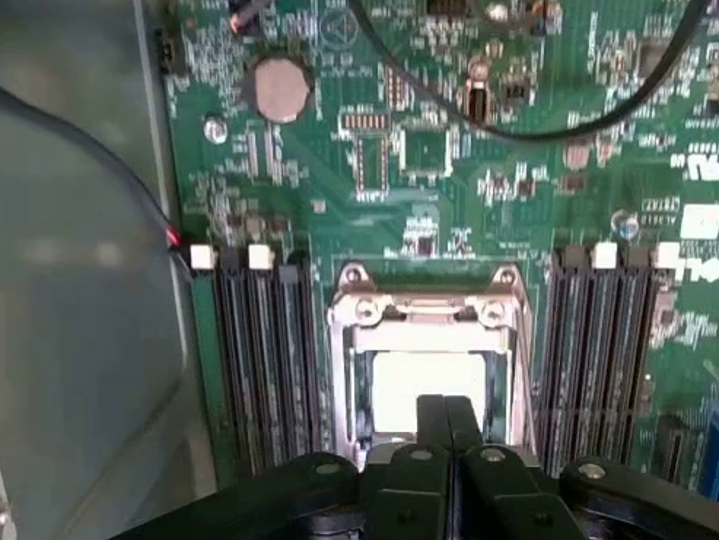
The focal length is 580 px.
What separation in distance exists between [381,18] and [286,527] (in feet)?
0.501

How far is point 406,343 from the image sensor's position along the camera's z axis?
0.214m

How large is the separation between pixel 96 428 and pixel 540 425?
0.518 ft

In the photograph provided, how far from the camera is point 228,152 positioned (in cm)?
20.5

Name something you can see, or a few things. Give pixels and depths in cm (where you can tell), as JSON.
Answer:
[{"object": "green motherboard", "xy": [416, 142], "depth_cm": 19.5}, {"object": "round silver coin battery", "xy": [282, 86], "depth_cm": 18.9}, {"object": "cpu", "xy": [422, 384]}]

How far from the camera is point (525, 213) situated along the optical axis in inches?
7.84

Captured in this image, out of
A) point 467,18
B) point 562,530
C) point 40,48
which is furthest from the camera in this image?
point 467,18

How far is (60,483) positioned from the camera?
0.154 meters

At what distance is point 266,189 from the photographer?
0.208 meters

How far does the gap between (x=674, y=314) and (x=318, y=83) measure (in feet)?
0.504

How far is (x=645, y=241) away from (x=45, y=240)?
186mm

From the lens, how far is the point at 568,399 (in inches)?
8.63

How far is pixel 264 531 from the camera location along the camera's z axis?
3.57 inches

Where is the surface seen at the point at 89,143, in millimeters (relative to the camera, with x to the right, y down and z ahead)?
(-73, -34, 159)

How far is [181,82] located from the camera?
0.198m

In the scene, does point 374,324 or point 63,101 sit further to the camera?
point 374,324

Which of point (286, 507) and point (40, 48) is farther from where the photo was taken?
point (40, 48)

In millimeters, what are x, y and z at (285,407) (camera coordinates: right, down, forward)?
(-30, 55, 236)
